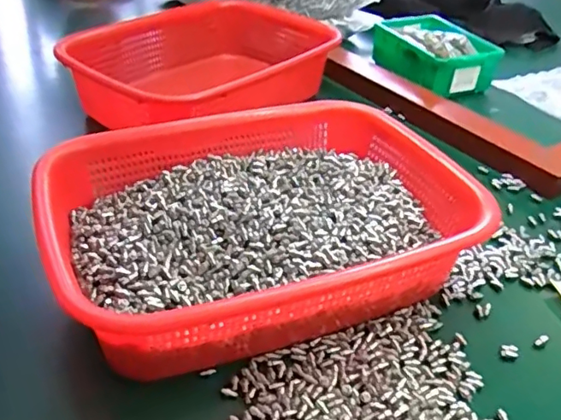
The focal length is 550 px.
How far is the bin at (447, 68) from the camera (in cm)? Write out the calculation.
Endpoints: (374, 25), (491, 83)
True size ≈ 16.8 cm
Size in the image = sqrt((491 - 374)^2 + (83 - 25)^2) = 131 px
Distance from the camera = focal length * true size / size in the image = 550 * 16.8 / 131 = 70.5 cm
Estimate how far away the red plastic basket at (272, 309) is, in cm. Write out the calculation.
Endpoints: (47, 279), (482, 185)
True size ≈ 32.1 cm
Size in the image = sqrt((482 - 47)^2 + (279 - 185)^2) = 445 px
Distance from the camera = focal length * true size / size in the image = 550 * 32.1 / 445 = 39.7 cm
